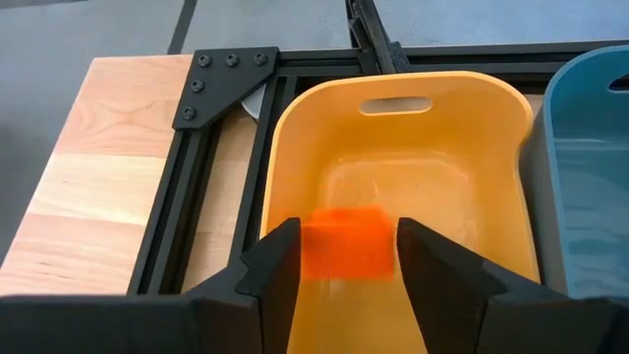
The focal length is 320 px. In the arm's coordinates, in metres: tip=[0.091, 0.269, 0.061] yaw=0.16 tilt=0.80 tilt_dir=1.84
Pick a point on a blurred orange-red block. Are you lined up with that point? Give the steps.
Blurred orange-red block: pixel (345, 244)
Going straight down, the gripper lands at: (347, 239)
Error right in the image ~ 0.000 m
Error up in the image ~ -0.001 m
Image right, in the arm's axes = (cos(yaw), sin(yaw)) = (cos(0.16), sin(0.16)) = (0.987, 0.159)
Image up, in the arm's axes = (-sin(yaw), cos(yaw)) = (-0.159, 0.987)
Move = error right * image right + error up * image up = 0.000 * (0.987, 0.159) + (-0.001) * (-0.159, 0.987) = (0.000, -0.001) m
Target = tip + move = (0.091, 0.269) + (0.000, -0.001) = (0.091, 0.268) m
Distance to move = sqrt(0.000**2 + (-0.001)**2) = 0.001 m
Lined up (within 0.02 m)? 0.001 < 0.02, so yes
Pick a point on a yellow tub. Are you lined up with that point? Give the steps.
Yellow tub: pixel (295, 168)
Going straight down, the gripper lands at: (347, 239)
Error right in the image ~ -0.024 m
Error up in the image ~ 0.043 m
Image right, in the arm's axes = (cos(yaw), sin(yaw)) = (cos(0.16), sin(0.16)) = (0.987, 0.159)
Image up, in the arm's axes = (-sin(yaw), cos(yaw)) = (-0.159, 0.987)
Move = error right * image right + error up * image up = -0.024 * (0.987, 0.159) + 0.043 * (-0.159, 0.987) = (-0.031, 0.039) m
Target = tip + move = (0.091, 0.269) + (-0.031, 0.039) = (0.060, 0.308) m
Distance to move = sqrt((-0.031)**2 + 0.039**2) = 0.050 m
Lined up (within 0.02 m)? 0.050 >= 0.02, so no
